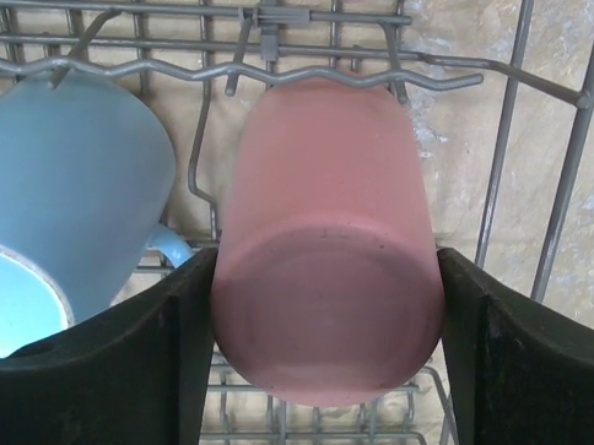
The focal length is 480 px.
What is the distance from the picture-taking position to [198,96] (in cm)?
23.1

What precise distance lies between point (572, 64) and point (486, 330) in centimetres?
18.6

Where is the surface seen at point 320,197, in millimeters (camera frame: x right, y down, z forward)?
(6, -6, 118)

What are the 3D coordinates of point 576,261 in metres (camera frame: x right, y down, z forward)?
(0.162, 0.023, 0.268)

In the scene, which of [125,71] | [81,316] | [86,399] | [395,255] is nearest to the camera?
[86,399]

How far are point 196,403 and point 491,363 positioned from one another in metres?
0.070

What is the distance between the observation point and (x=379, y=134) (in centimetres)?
15.1

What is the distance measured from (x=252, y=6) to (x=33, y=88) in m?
0.096

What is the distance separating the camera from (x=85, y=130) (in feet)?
0.593

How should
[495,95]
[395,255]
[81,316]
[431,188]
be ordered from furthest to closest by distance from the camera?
[431,188] → [495,95] → [81,316] → [395,255]

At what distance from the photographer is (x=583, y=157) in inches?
9.47

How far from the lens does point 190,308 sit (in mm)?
113

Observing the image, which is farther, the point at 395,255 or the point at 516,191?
the point at 516,191

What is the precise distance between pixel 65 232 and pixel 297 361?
0.083 meters

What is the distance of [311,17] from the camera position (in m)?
0.209

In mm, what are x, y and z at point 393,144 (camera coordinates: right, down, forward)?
(31, -25, 151)

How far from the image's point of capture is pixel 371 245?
0.112 m

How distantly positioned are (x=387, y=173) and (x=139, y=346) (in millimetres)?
79

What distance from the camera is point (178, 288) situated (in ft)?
0.363

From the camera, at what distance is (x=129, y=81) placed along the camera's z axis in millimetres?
228

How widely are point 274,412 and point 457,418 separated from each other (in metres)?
0.222

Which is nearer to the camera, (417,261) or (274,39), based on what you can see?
(417,261)

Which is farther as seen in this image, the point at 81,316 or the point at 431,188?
the point at 431,188
